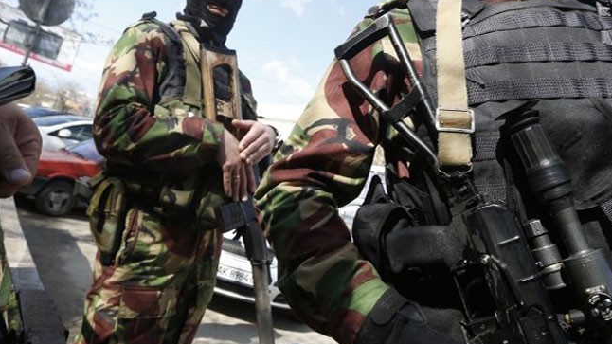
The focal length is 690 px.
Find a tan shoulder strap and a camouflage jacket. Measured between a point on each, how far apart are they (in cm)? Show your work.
Tan shoulder strap: pixel (453, 87), depth: about 90.8 cm
Camouflage jacket: pixel (152, 113), depth: about 167.5 cm
Gap across the image: about 61.8 cm
Depth gap = 167.5 - 90.8 = 76.7 cm
Distance = sqrt(gap across the image^2 + depth gap^2) = sqrt(61.8^2 + 76.7^2) = 98.5 cm
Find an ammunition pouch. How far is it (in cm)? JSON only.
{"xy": [107, 215], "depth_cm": 160.7}
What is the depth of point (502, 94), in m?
0.918
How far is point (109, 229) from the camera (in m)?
1.587
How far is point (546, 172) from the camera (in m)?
0.818
